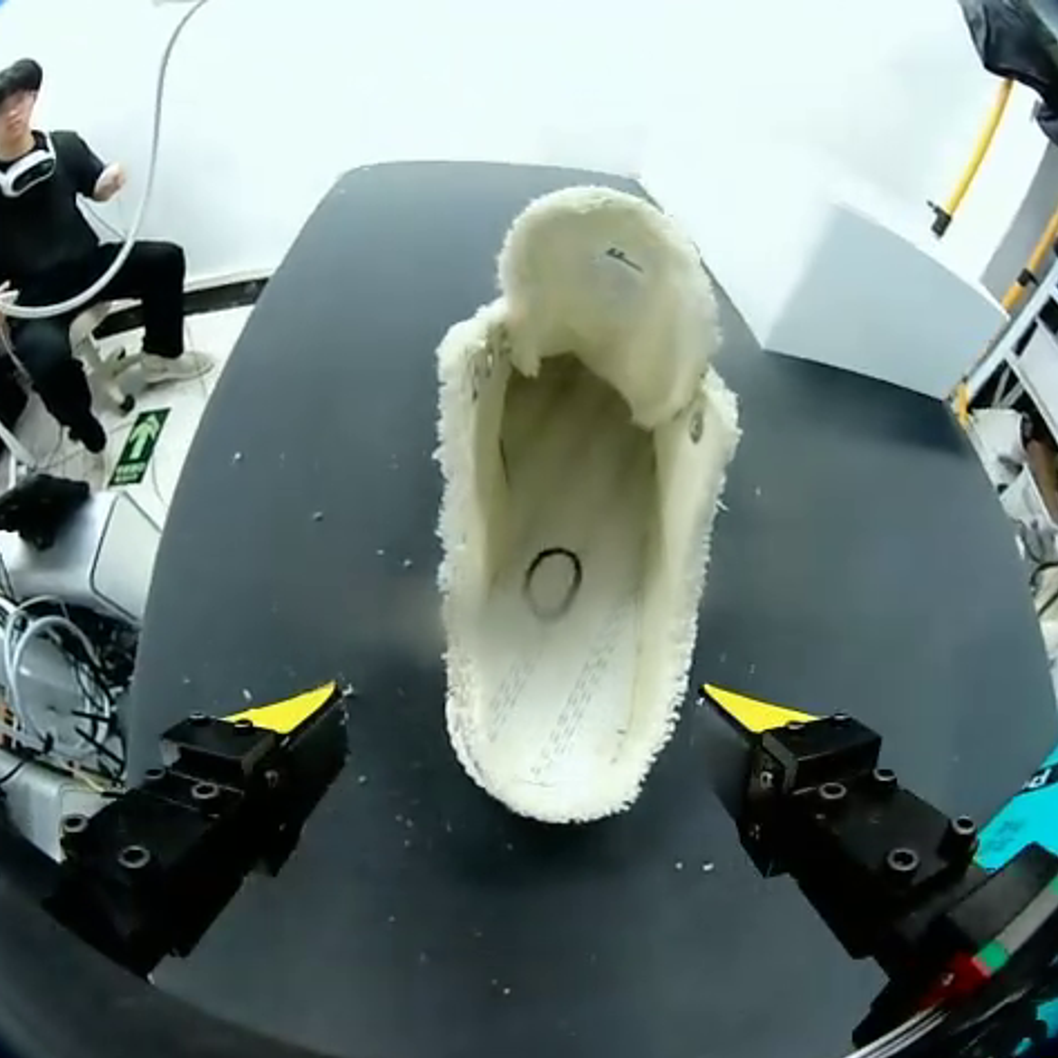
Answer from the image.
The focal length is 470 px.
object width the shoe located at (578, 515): 7.9 centimetres
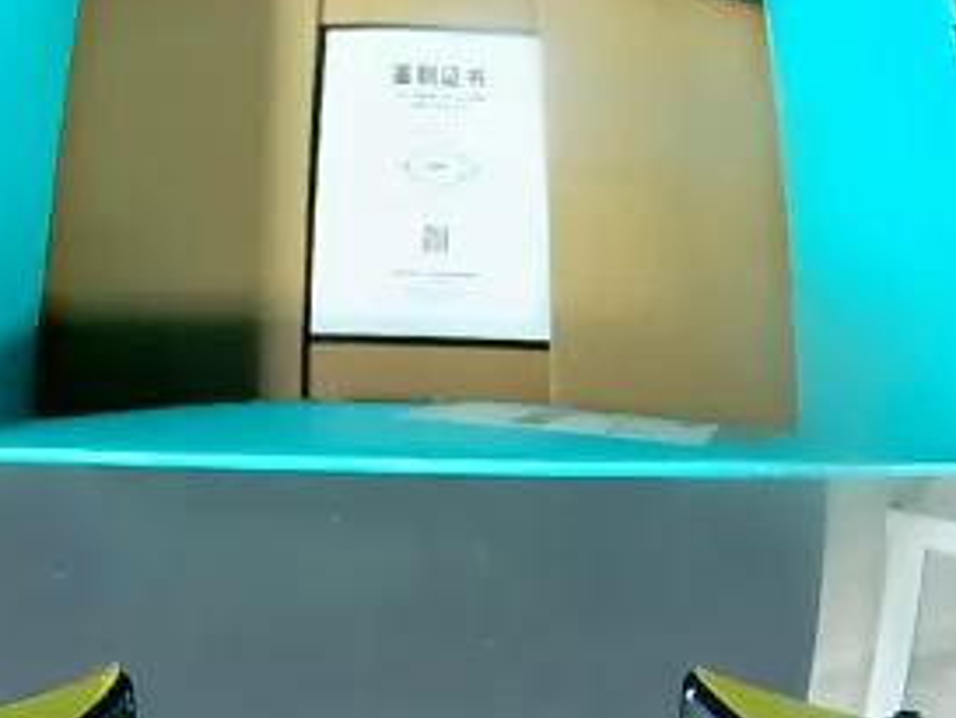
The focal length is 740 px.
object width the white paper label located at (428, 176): 11.3 centimetres
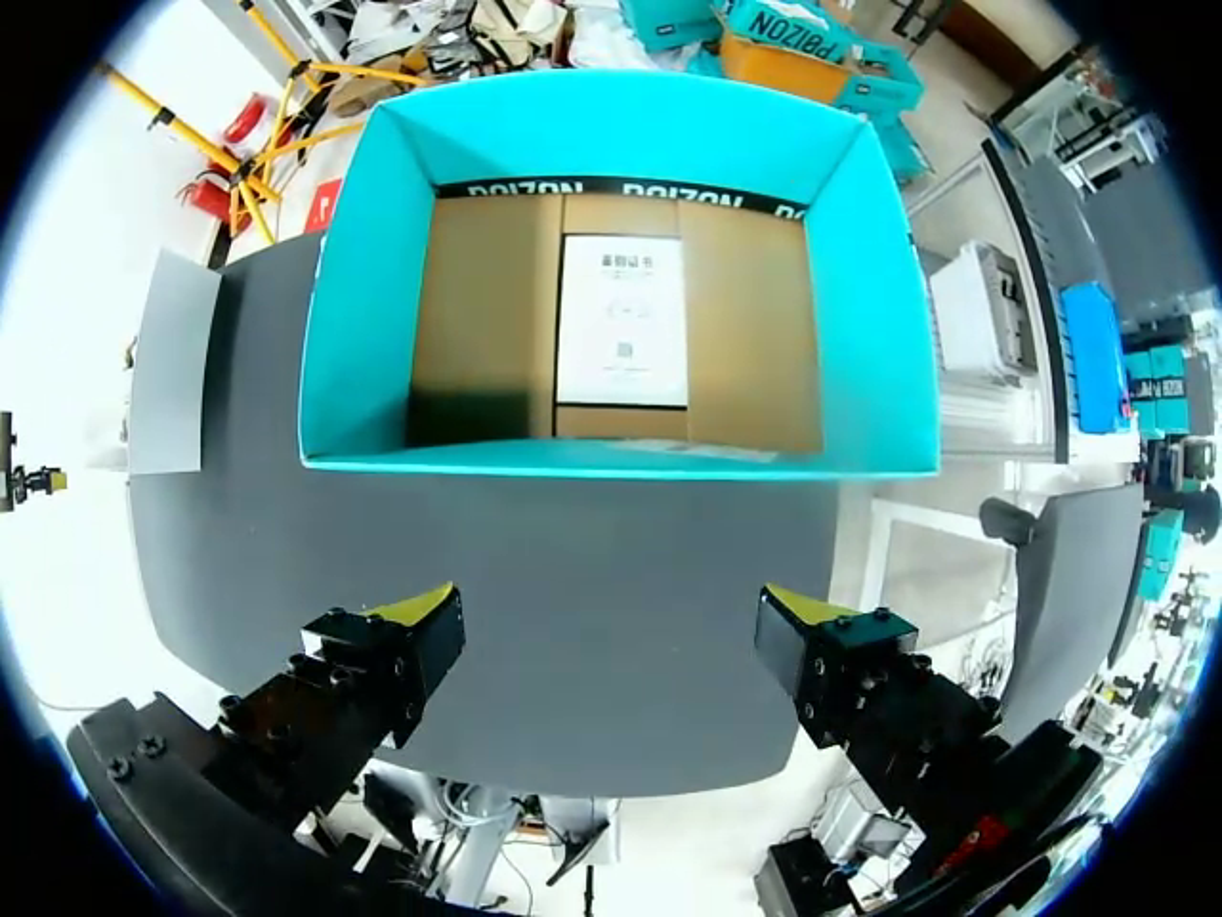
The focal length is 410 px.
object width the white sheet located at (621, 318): 11.5 centimetres
